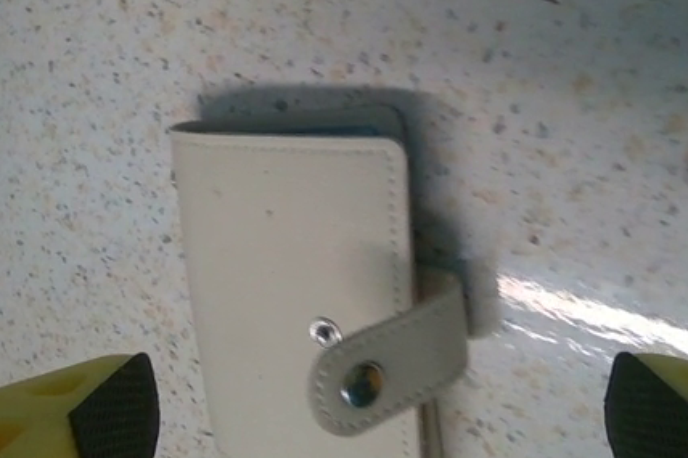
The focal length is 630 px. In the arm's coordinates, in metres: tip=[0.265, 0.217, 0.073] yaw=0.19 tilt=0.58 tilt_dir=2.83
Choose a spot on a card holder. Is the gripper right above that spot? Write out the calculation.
Card holder: pixel (299, 304)
Going straight down, the gripper lands at: (517, 250)
Offset right in the picture: about -0.052 m
Offset up in the picture: about -0.018 m
Picture right, in the arm's axes = (cos(yaw), sin(yaw)) = (cos(0.19), sin(0.19)) = (0.982, 0.189)
Picture up, in the arm's axes = (-sin(yaw), cos(yaw)) = (-0.189, 0.982)
Move = offset right * picture right + offset up * picture up = -0.052 * (0.982, 0.189) + (-0.018) * (-0.189, 0.982) = (-0.048, -0.028) m
Goal = tip + move = (0.265, 0.217) + (-0.048, -0.028) = (0.217, 0.189) m
Length of the move = sqrt((-0.048)^2 + (-0.028)^2) = 0.056 m
Lined up (within 0.02 m)? 0.056 >= 0.02, so no
